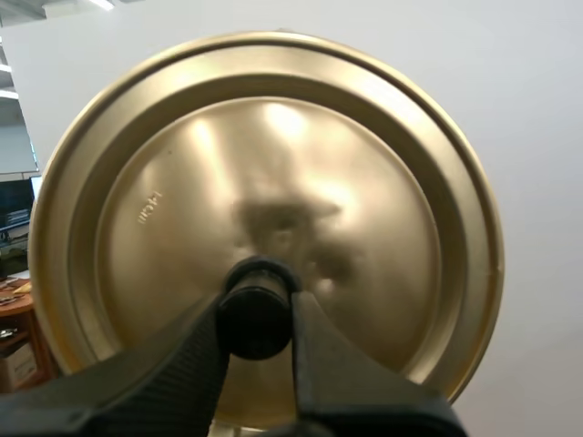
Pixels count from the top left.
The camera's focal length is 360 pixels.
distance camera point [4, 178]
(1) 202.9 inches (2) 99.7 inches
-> 2
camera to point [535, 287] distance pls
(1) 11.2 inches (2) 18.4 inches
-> 2
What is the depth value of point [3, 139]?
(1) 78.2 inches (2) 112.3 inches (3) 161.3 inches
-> 2
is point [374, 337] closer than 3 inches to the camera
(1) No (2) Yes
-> 1
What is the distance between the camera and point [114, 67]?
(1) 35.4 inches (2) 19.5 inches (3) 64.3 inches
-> 2
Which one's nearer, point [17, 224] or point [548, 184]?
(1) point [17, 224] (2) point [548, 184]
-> 2
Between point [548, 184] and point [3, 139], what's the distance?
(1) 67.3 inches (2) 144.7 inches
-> 2
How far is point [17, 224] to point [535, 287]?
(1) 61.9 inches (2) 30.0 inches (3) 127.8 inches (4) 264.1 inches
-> 3
